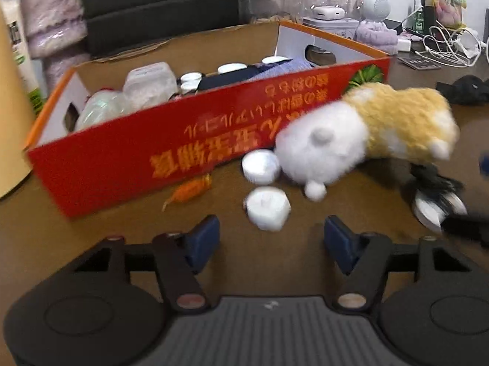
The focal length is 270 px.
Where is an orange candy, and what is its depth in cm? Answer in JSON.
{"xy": [189, 191], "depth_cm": 19.0}
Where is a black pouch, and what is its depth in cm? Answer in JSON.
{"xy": [471, 89], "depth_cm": 29.5}
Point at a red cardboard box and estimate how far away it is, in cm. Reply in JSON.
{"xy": [198, 141], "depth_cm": 19.4}
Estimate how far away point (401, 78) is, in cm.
38.2
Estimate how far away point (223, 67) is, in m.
0.370
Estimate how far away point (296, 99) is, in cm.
21.4
